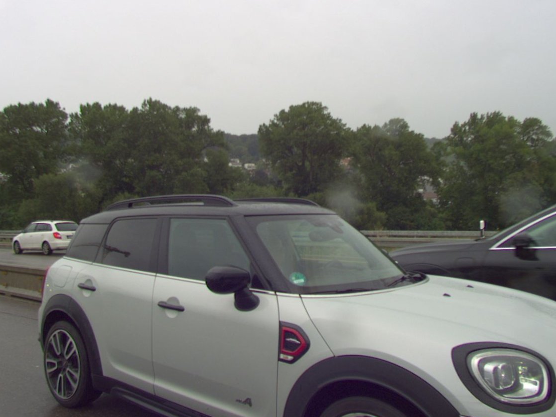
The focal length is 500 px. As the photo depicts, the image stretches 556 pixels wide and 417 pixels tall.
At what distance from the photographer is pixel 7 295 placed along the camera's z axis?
9.38 m

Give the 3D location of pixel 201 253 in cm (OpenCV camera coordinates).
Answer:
(-69, 40, 441)

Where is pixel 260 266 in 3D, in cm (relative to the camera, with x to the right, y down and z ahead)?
(-17, 54, 473)

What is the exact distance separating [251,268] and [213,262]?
1.23ft

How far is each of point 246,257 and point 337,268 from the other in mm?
1005

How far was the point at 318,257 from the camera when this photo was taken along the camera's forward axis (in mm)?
4163

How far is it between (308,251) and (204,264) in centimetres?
98

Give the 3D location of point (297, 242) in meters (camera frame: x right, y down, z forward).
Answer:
(0.17, 0.29, 4.26)

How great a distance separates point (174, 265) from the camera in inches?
201

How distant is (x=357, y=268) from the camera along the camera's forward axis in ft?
12.9

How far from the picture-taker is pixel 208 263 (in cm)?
432

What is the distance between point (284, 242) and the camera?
14.0 feet

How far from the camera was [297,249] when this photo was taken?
419cm

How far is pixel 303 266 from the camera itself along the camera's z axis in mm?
4243

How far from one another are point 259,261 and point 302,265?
46 cm

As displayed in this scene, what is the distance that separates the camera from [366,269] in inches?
153
